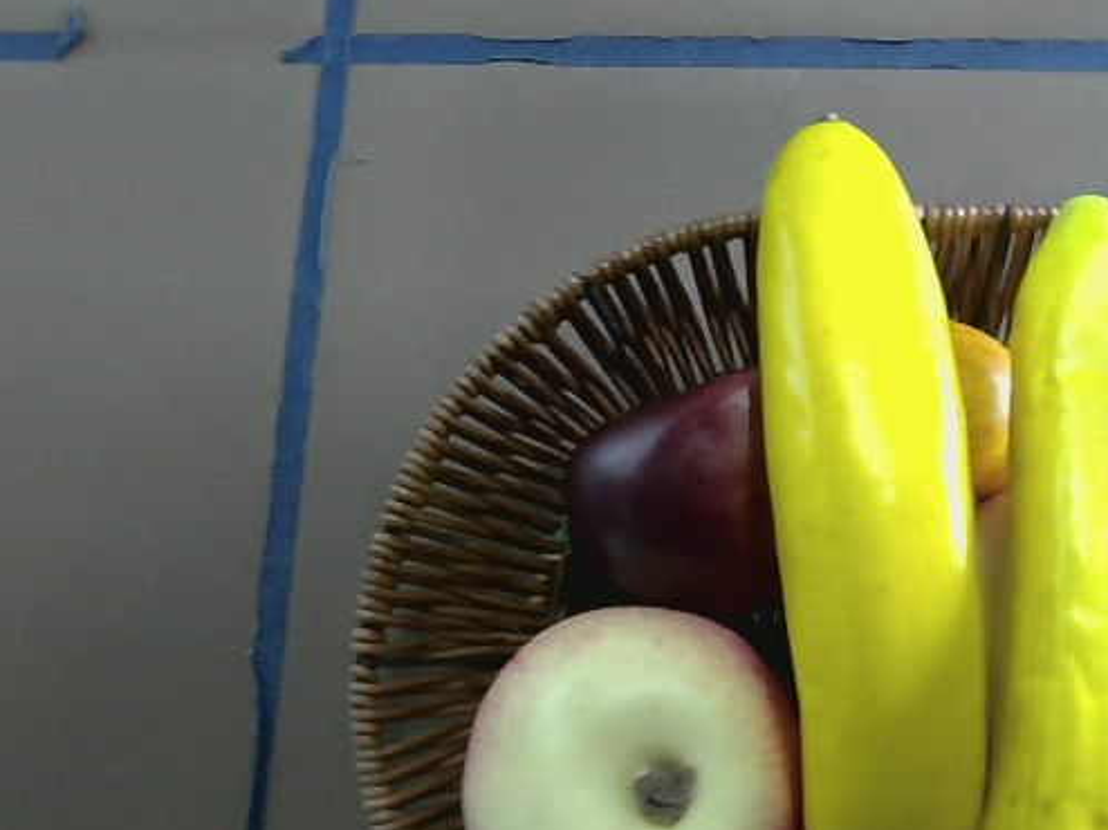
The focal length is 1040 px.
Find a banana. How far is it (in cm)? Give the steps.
Position in the image: (864, 438)
Edges: (777, 532), (971, 512)
Size in the image = √((971 − 777)² + (532 − 512)²) = 195 px
Physical size ≈ 3.7 cm
Depth = focal length × physical size ÷ size in the image = 1040 × 3.7 ÷ 195 = 19.7 cm
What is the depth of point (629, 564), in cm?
24.9
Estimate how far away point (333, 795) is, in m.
0.30
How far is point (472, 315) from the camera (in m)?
0.32
